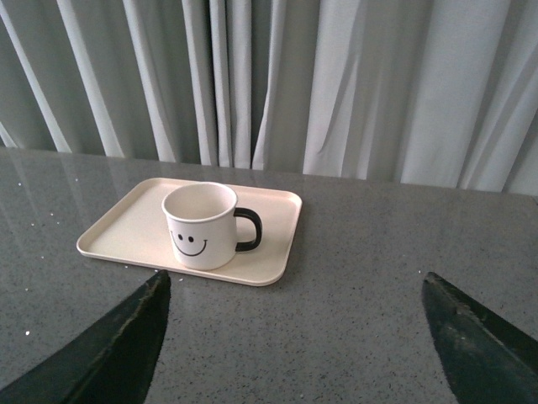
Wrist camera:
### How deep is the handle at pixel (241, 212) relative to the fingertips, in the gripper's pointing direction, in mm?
290 mm

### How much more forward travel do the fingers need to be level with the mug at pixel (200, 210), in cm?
33.2 cm

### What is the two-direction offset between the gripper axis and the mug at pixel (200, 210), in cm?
10.7 cm to the left / 17.5 cm down

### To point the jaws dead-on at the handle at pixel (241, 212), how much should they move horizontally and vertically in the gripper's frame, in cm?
4.4 cm to the left / 15.2 cm down

